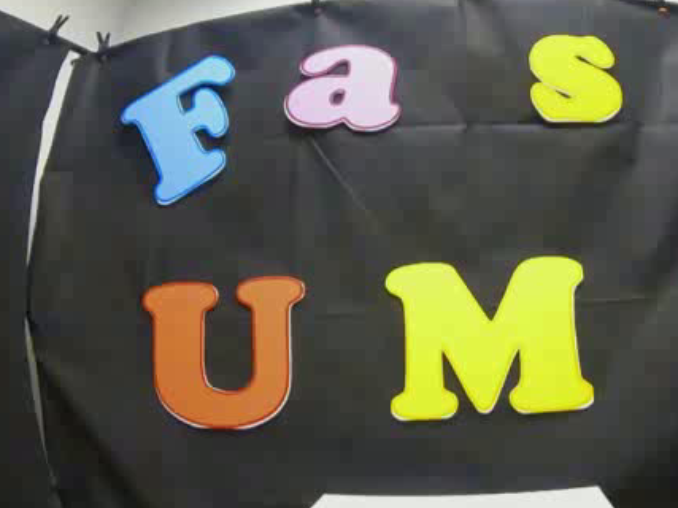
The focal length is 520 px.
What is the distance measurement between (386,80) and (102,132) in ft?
2.037

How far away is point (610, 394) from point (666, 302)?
0.214 metres

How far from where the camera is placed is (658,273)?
0.773 meters

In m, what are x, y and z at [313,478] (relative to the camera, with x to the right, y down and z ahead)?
(-0.057, 0.433, 0.795)

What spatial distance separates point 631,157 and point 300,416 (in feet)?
2.688

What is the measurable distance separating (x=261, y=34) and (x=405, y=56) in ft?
1.114

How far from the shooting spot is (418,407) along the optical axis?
2.626 ft

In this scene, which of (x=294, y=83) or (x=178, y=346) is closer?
(x=178, y=346)

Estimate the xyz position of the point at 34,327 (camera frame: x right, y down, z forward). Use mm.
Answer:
(-623, 135, 884)

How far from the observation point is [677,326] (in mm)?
723

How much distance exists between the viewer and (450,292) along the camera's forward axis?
0.848 metres

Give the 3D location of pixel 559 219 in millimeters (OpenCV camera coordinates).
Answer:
(389, -79, 845)

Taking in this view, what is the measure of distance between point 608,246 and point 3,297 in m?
1.143

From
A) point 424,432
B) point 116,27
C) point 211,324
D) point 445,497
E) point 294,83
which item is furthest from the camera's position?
point 116,27

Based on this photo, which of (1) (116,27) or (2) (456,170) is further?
(1) (116,27)

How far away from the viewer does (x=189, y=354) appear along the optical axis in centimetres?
87.4

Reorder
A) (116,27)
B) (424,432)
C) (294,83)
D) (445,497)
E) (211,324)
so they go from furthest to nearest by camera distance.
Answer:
1. (116,27)
2. (294,83)
3. (211,324)
4. (424,432)
5. (445,497)

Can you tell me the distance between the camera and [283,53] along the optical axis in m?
1.038

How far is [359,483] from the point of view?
78.2cm

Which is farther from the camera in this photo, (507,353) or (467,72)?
(467,72)

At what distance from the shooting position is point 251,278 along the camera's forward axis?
0.910 meters

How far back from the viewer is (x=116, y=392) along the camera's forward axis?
85.8 centimetres

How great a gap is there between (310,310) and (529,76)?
674mm
